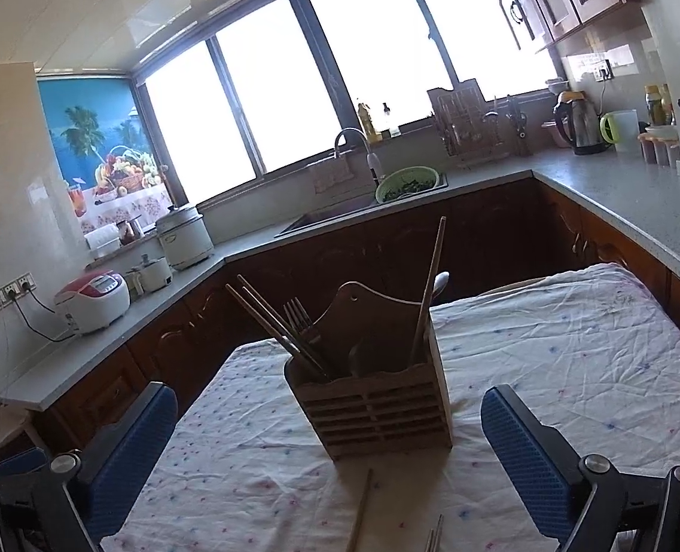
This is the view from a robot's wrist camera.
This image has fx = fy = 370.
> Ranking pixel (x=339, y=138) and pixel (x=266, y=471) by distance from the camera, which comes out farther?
Pixel (x=339, y=138).
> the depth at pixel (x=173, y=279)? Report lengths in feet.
Around 5.5 feet.
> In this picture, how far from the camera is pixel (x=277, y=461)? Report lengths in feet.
Around 1.4 feet.
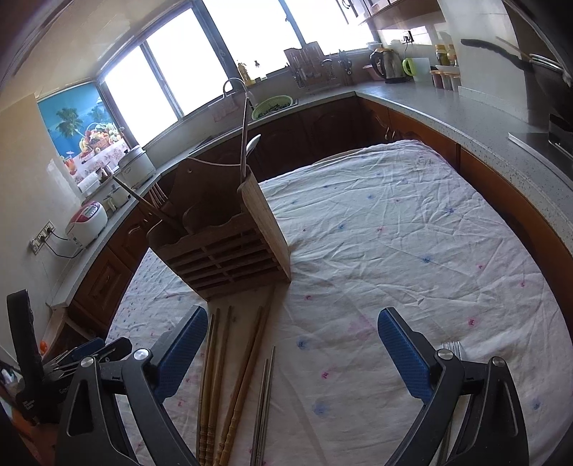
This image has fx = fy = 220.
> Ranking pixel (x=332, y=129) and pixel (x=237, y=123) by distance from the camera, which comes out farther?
Pixel (x=237, y=123).
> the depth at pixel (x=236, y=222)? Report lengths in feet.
Around 0.7 feet.
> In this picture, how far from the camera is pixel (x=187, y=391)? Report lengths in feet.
Around 0.7 feet.
